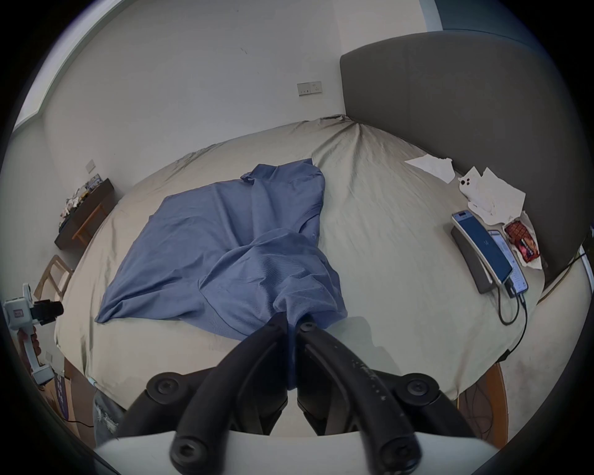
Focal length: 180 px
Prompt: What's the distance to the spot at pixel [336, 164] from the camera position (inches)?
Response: 19.9

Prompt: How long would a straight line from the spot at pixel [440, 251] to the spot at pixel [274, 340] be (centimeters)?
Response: 31.2

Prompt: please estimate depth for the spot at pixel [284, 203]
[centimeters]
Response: 39.3

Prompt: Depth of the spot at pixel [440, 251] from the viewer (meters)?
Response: 0.241

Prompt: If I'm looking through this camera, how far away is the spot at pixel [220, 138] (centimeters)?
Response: 110.7

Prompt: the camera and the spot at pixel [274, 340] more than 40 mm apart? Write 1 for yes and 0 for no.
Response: 1

